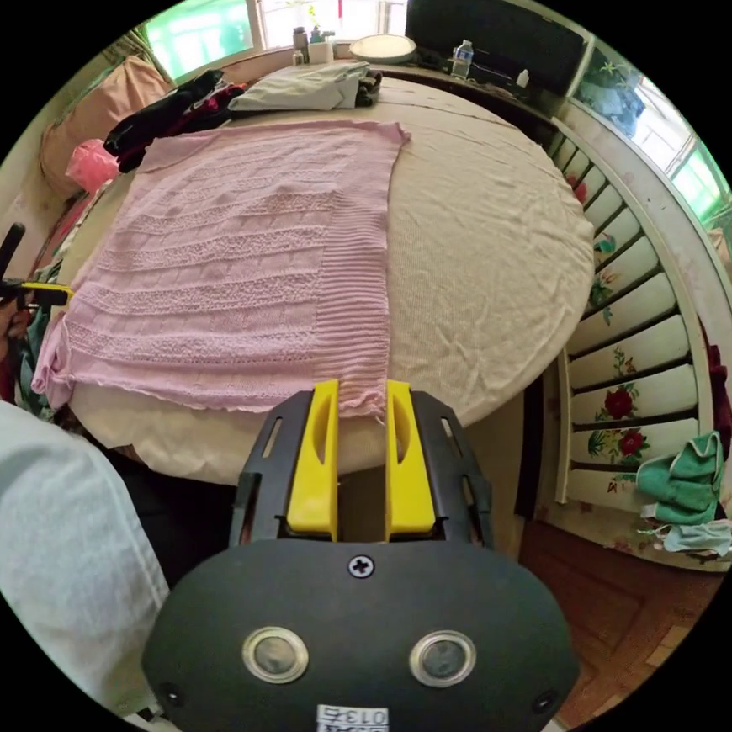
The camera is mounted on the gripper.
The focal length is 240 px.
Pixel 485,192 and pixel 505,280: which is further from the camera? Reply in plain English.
That's pixel 485,192.
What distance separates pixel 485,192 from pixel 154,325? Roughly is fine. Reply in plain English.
About 44 centimetres apart.
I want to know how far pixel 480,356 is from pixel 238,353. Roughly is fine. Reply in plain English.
Close to 21 centimetres.
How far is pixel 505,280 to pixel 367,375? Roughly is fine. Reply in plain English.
Roughly 18 centimetres.
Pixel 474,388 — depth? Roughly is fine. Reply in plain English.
It's roughly 18 centimetres from the lens.
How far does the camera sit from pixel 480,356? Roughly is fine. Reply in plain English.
Pixel 480,356 sits about 19 centimetres away.
